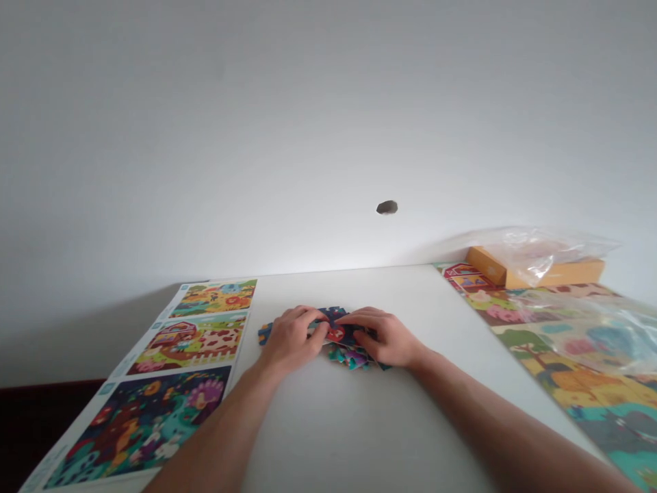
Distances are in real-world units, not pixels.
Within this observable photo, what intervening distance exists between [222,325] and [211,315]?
0.149 feet

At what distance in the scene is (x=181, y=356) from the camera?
35.8 centimetres

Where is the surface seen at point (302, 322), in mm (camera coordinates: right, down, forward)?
(-38, 149, 324)

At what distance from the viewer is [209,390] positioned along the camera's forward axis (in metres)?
0.31

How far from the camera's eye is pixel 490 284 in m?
0.45

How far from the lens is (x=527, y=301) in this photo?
0.38m

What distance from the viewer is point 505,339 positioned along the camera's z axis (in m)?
0.34

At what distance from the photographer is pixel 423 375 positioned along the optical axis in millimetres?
267

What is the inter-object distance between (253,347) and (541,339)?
0.47m

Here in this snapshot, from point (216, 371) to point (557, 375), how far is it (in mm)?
484

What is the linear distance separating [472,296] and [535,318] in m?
0.10

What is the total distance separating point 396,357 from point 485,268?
36.3cm

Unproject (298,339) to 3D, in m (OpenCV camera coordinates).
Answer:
(-0.041, 0.171, 0.306)

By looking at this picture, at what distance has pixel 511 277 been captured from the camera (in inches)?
16.08

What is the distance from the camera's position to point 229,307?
452 millimetres

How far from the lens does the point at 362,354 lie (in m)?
0.32

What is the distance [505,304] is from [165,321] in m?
0.66

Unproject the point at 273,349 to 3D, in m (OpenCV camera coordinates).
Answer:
(-0.073, 0.186, 0.300)
